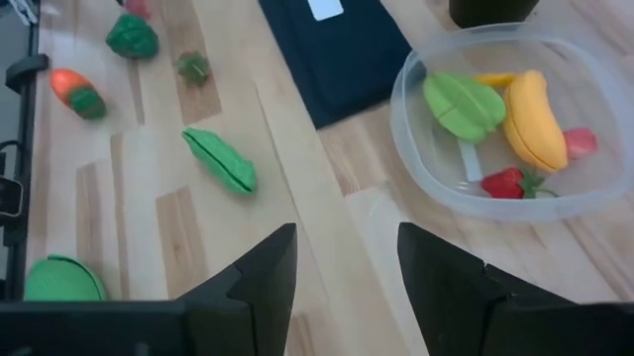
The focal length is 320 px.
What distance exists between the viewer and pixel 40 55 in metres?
0.435

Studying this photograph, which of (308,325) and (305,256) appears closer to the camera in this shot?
(308,325)

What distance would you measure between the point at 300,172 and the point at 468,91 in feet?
0.536

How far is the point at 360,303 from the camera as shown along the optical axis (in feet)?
0.855

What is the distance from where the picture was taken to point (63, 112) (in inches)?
15.60

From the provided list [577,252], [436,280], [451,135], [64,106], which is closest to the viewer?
[436,280]

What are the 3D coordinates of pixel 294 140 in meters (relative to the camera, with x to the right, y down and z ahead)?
(-0.024, -0.040, 0.330)

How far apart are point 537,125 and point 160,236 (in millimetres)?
348

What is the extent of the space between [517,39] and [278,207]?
0.266 meters

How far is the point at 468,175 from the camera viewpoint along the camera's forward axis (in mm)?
285

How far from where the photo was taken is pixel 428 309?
8.3cm

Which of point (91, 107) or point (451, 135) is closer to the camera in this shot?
point (451, 135)

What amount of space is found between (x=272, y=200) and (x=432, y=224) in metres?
0.145

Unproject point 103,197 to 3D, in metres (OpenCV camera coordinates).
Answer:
(-0.226, 0.018, 0.337)

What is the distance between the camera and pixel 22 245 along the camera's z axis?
0.329 metres

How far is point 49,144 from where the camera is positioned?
0.379m

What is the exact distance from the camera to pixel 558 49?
32.5 cm
